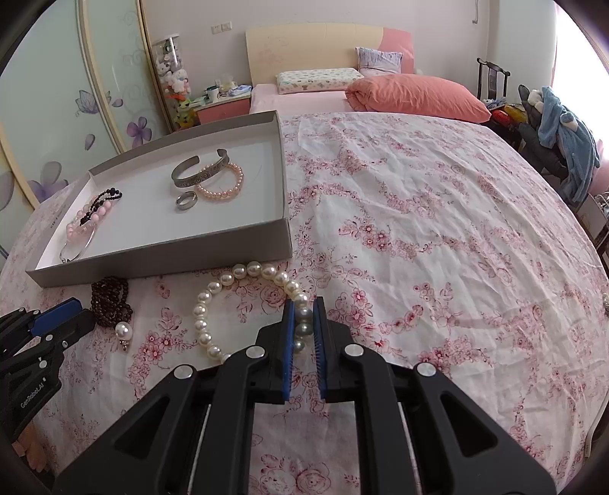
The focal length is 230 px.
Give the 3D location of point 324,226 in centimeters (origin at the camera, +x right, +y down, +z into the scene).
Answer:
(1.5, -1.5, 16.6)

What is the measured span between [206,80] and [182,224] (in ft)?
7.01

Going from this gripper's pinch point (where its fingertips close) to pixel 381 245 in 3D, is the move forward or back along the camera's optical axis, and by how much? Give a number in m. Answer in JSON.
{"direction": "forward", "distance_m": 0.024}

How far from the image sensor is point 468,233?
6.06 inches

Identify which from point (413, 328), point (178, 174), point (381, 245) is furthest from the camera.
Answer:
point (178, 174)

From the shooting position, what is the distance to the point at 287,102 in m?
1.24

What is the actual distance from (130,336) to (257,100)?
1.62 metres

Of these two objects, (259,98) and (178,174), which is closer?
(178,174)

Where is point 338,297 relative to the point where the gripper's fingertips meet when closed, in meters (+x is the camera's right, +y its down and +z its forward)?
(0.018, -0.008, 0.002)

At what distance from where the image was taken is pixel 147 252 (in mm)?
124

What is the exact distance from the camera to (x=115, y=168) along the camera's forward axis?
0.26 meters

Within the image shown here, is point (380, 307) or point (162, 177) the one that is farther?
point (162, 177)

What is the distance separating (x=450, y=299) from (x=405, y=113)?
1015 mm

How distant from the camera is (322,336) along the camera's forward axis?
82 mm

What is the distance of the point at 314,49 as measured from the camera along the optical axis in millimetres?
1440

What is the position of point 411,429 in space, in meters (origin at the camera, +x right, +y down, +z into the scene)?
(0.031, 0.053, 0.048)

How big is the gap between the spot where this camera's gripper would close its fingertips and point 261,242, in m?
0.05

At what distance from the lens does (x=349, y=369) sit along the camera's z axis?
67 mm

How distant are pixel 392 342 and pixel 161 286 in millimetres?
153

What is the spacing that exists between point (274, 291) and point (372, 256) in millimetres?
65

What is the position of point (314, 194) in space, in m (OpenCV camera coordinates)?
(0.009, -0.043, 0.190)

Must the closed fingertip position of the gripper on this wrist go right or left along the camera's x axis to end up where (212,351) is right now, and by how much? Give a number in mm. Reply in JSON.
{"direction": "left", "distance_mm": 50}

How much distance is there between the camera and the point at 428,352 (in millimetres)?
104

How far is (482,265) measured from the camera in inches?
5.30

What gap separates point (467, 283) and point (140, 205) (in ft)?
1.00

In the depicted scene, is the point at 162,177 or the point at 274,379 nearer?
the point at 274,379

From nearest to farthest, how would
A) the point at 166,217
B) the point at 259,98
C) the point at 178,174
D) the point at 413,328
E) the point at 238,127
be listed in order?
1. the point at 413,328
2. the point at 166,217
3. the point at 178,174
4. the point at 238,127
5. the point at 259,98
